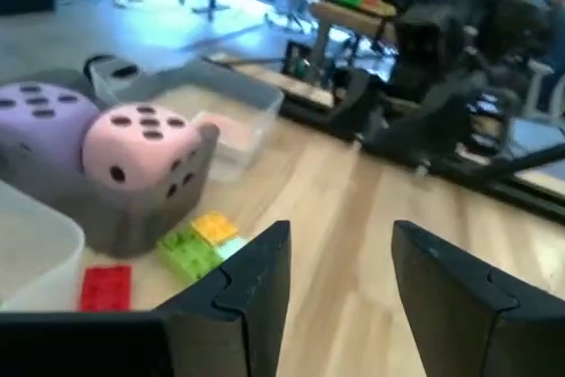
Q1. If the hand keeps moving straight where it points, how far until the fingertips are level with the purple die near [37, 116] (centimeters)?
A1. 20.6 centimeters

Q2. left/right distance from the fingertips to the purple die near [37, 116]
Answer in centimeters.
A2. Left by 24.0 centimeters

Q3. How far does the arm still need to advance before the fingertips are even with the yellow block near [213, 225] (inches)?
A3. 8.4 inches

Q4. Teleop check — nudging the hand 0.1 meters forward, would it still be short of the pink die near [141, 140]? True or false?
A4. True

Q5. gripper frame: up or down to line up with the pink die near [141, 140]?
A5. Down

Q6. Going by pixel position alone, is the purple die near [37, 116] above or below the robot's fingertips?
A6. Above

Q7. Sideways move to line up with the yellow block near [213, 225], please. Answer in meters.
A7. Left by 0.105 meters

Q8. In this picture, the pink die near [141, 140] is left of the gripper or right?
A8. Left

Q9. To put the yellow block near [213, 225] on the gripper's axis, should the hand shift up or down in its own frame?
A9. Down

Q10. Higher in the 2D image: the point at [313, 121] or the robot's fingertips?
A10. The point at [313, 121]

